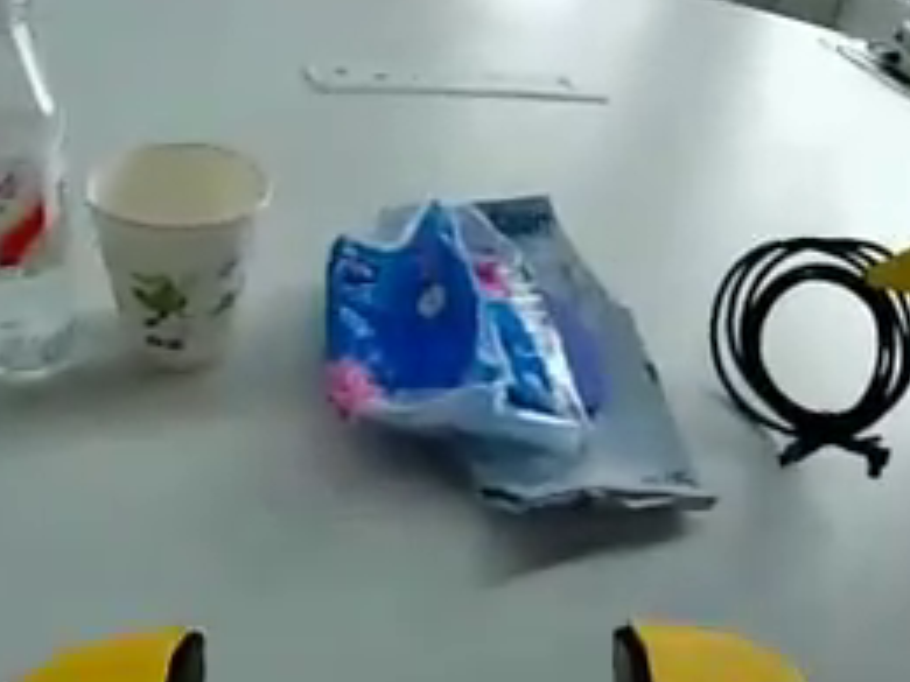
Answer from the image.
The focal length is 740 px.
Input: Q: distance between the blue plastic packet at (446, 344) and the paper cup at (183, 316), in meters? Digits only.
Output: 0.11
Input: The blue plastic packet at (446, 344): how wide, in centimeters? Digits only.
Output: 11
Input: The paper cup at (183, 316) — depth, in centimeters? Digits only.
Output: 29
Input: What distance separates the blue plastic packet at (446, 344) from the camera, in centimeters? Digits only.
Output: 31
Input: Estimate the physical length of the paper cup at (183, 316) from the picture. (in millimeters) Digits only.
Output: 94
